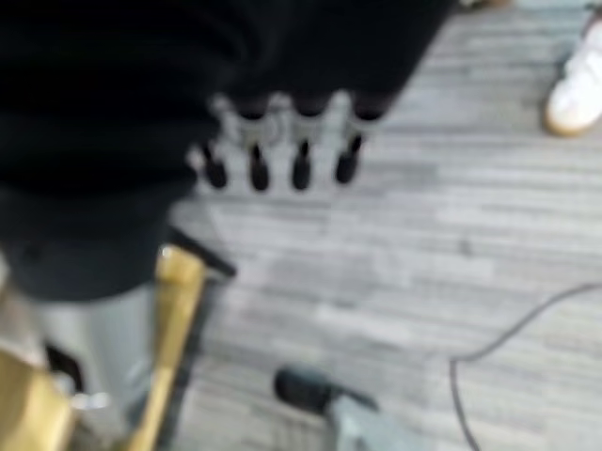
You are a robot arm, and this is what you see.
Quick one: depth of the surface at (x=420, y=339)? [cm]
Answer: Depth: 56.0cm.
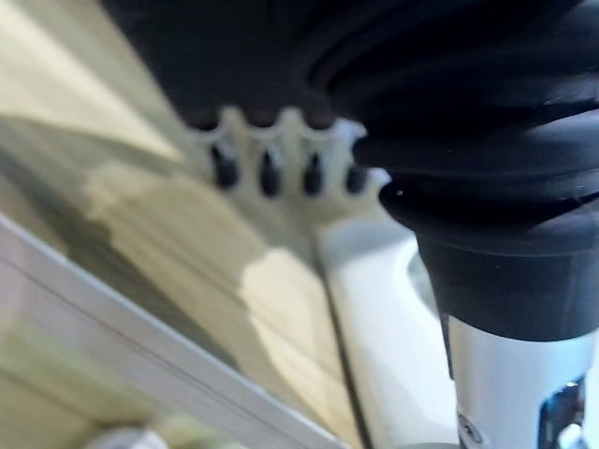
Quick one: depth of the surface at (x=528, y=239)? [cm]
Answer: Depth: 6.5cm.
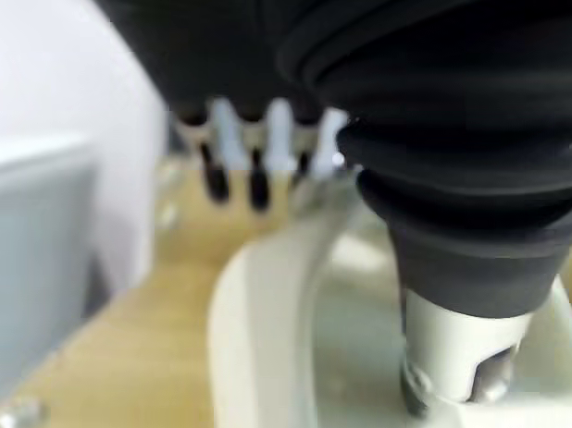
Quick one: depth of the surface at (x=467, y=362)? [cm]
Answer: Depth: 10.2cm.
